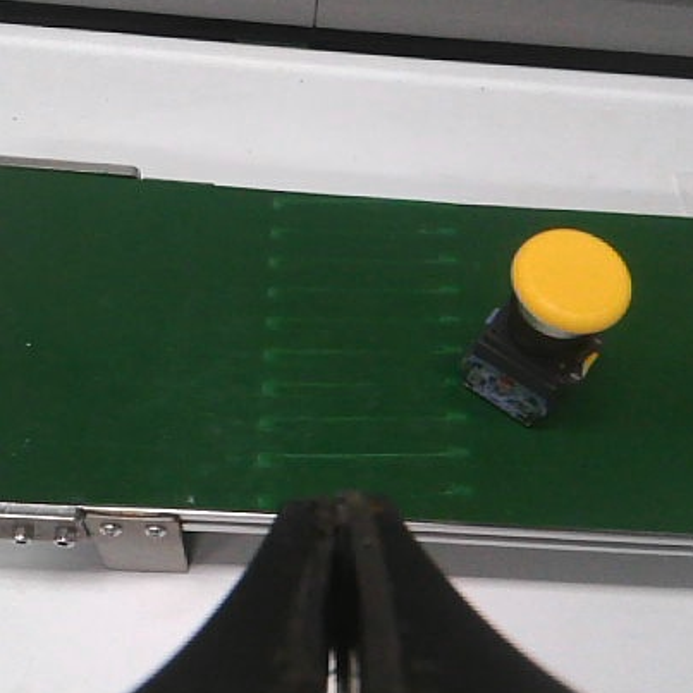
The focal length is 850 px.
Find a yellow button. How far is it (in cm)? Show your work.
Position in the image: (571, 279)
Opposite edges: (513, 282), (630, 282)
Apparent size = 630 − 513 = 117 px
Actual size ≈ 3.7 cm
Depth = focal length × actual size / apparent size = 850 × 3.7 / 117 = 26.9 cm
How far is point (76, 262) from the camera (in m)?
0.345
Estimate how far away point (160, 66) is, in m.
0.493
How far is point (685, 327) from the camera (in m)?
0.355
